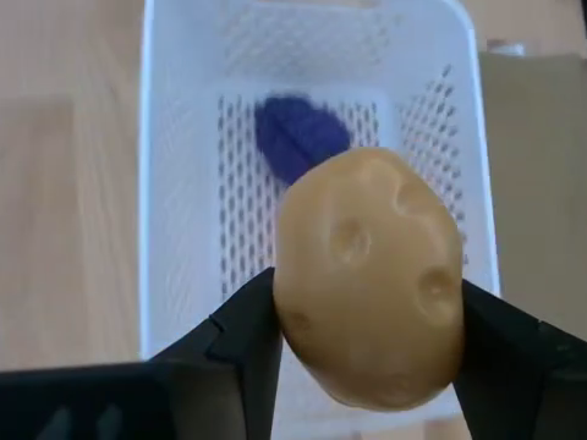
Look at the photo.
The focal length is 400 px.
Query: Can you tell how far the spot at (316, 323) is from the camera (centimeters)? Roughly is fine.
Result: Around 8 centimeters.
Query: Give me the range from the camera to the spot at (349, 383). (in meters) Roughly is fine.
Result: Around 0.08 meters.
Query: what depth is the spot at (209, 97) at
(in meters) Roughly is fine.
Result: Around 0.25 meters.
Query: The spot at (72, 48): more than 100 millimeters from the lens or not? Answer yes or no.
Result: Yes.
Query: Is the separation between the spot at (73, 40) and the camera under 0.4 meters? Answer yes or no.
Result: Yes.
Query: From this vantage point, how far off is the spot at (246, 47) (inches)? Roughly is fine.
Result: Around 9 inches.
